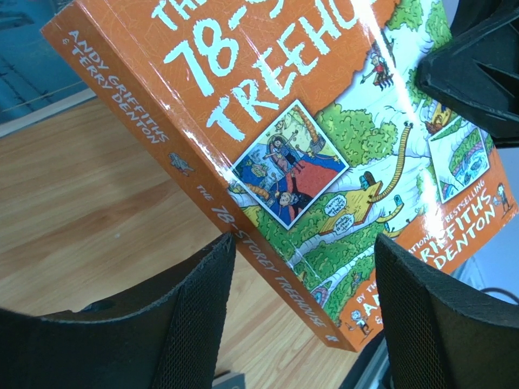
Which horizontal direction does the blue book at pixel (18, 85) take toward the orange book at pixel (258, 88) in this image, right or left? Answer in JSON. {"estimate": "right"}
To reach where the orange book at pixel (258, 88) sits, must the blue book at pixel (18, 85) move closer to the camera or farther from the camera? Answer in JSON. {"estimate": "closer"}
